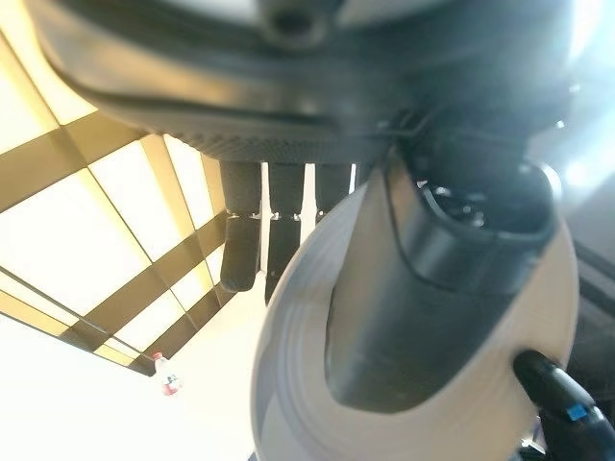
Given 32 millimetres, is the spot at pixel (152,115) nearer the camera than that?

No.

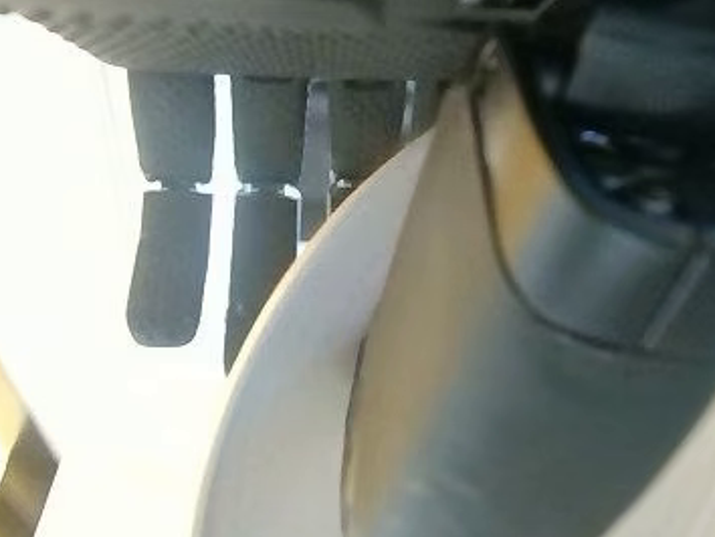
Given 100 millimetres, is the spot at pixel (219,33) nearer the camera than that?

Yes.

